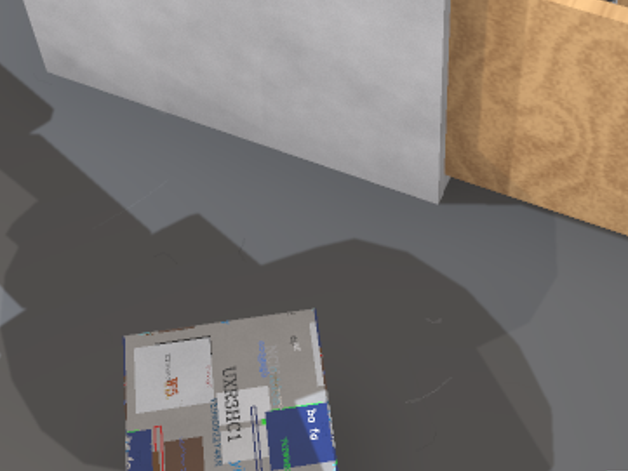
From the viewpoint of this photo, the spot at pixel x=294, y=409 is 437 mm away.
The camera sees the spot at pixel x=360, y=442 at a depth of 510 mm.
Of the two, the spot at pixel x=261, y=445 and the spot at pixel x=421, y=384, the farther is the spot at pixel x=421, y=384.
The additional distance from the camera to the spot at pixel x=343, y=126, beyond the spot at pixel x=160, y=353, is 105 mm.
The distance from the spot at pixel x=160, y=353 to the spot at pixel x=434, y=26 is 159 mm.
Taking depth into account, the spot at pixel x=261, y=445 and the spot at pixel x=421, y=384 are 111 mm apart.
